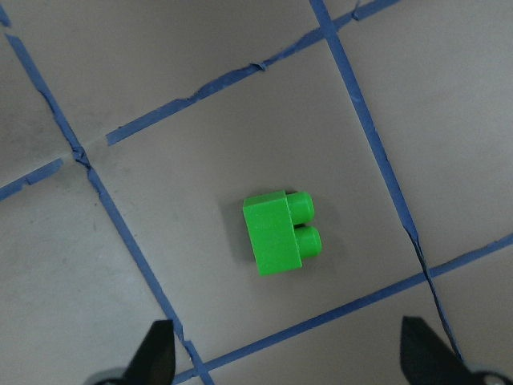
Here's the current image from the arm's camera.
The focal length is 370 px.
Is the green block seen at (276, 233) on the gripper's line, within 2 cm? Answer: Yes
